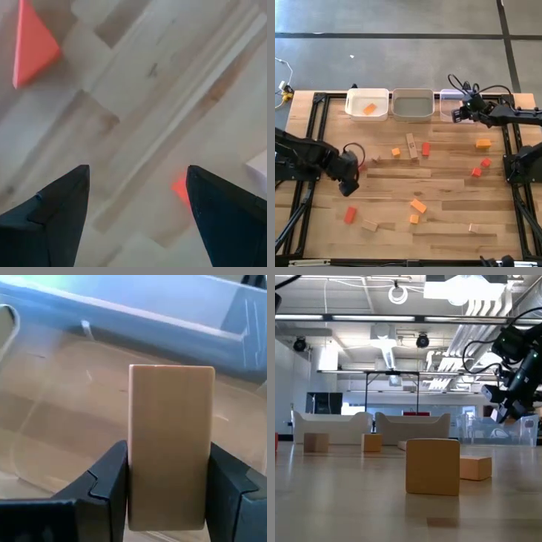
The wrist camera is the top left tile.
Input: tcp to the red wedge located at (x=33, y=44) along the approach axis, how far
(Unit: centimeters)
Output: 7.0 centimeters
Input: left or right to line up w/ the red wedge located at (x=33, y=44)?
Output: left
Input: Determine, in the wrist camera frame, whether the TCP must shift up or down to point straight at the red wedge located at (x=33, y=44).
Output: up
